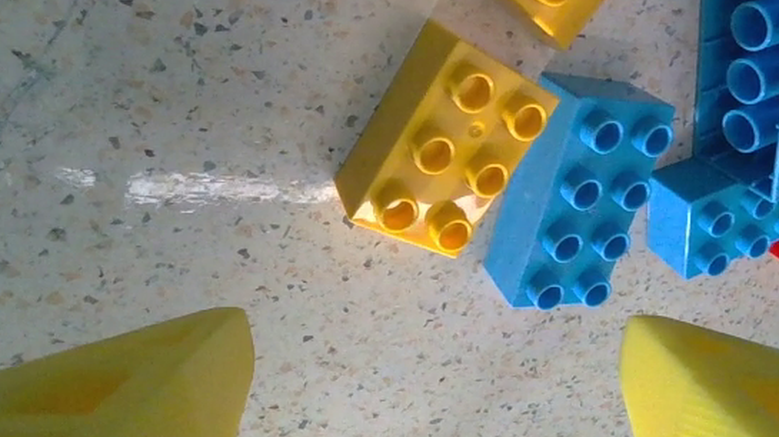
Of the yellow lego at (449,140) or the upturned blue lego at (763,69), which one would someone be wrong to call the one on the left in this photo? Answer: The upturned blue lego.
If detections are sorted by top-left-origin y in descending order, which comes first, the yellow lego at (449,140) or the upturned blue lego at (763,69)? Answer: The yellow lego.
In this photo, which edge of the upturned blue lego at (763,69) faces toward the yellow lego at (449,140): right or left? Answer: Left.
